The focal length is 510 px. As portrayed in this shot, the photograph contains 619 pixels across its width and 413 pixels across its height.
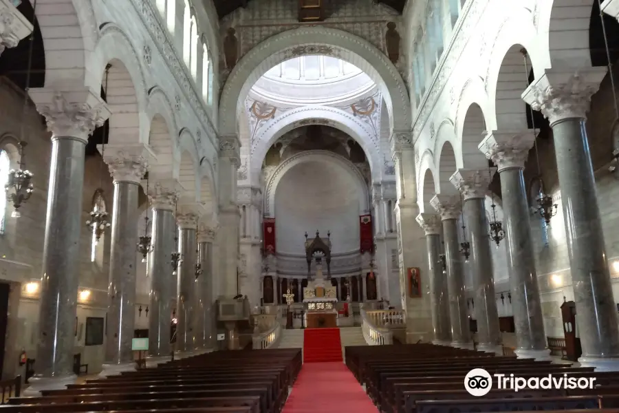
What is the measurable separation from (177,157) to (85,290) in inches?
285

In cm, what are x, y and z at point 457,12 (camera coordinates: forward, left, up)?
(1628, -467, 613)

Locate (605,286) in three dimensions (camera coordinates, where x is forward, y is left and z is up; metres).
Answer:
(8.91, -5.13, -1.39)

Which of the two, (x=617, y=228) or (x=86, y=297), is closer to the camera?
(x=617, y=228)

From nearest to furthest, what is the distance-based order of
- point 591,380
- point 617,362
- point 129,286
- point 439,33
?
point 591,380 → point 617,362 → point 129,286 → point 439,33

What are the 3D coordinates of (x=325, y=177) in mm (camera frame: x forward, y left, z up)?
(42156, -1325, 2396)

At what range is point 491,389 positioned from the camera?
5.81 meters

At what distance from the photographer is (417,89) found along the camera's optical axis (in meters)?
22.0

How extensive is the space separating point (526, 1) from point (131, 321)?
11.1 metres

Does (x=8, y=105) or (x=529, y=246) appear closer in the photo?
(x=529, y=246)

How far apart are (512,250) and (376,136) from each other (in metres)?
22.1

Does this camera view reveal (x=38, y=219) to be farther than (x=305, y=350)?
No

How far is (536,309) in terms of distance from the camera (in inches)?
472

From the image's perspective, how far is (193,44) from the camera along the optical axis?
1916 centimetres

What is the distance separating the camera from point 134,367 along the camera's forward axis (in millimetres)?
11797

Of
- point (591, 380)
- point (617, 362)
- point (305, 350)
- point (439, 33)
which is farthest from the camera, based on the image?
point (305, 350)

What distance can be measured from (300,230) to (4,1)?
1400 inches

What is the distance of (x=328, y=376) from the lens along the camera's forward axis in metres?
15.6

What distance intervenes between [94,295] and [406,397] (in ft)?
56.9

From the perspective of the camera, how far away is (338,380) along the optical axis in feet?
47.6

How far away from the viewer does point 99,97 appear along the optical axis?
33.1 feet

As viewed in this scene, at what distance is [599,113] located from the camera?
16.5 meters

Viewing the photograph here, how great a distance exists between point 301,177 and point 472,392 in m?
36.9
